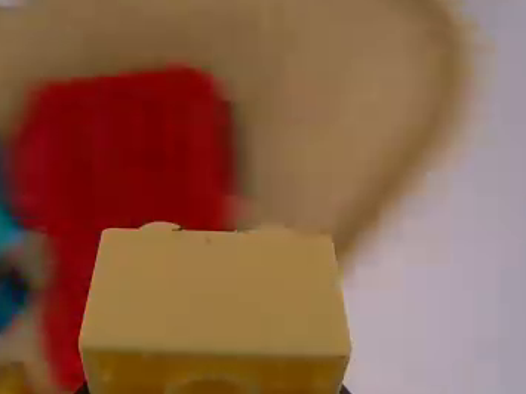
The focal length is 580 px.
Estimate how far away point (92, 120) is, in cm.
15.1
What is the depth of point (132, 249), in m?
0.08
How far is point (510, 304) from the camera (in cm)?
17.6
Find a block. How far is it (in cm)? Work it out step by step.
Pixel: (217, 344)
Edge pixels: (83, 360), (345, 366)
Apparent size = √((345 − 83)² + (366 − 360)²) = 262 px
Physical size ≈ 3.1 cm
Distance from the camera = focal length × physical size ÷ apparent size = 580 × 3.1 ÷ 262 = 6.9 cm
